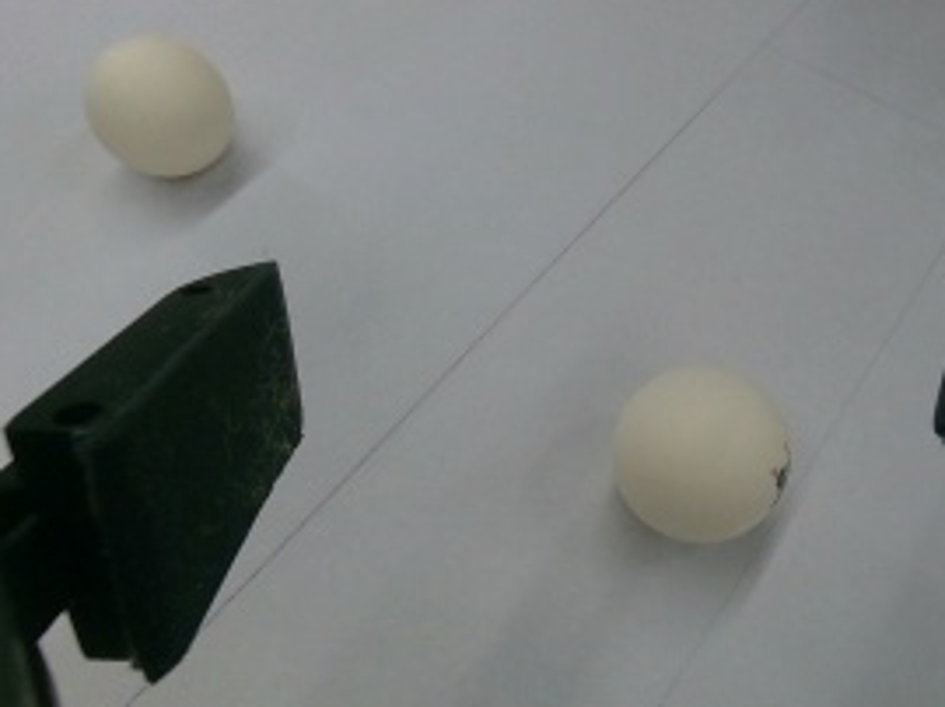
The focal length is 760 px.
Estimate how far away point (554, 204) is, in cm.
24.1
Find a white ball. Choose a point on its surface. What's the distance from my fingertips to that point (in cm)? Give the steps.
Where the fingertips would meet: pixel (603, 334), depth ≈ 10.8 cm
White ball: pixel (701, 453), depth ≈ 16.0 cm
Forward = object depth − fingertip depth = 16.0 − 10.8 = 5.2 cm
Right of the fingertips ≈ 2.3 cm
Down from the fingertips ≈ 2.3 cm
Straight-line distance = √(forward² + right² + down²) = √(5.2² + 2.3² + 2.3²) = 6.1 cm
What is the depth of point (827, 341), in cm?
21.8
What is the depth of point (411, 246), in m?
0.229
